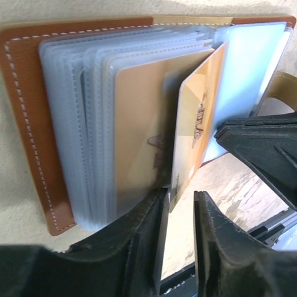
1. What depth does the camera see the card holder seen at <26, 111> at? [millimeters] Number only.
103
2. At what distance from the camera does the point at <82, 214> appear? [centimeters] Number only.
13.9
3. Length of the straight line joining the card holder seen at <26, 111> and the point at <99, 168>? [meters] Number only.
0.033
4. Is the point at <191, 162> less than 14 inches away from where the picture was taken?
yes
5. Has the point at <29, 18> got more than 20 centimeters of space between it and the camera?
no
